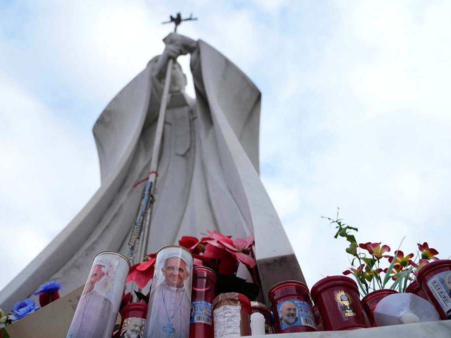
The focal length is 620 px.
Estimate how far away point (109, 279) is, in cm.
111.1
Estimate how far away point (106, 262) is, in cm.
113.7
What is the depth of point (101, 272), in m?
1.12
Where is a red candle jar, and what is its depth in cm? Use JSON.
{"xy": [339, 304], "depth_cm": 103.5}
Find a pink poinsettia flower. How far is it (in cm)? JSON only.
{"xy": [229, 251], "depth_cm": 128.6}
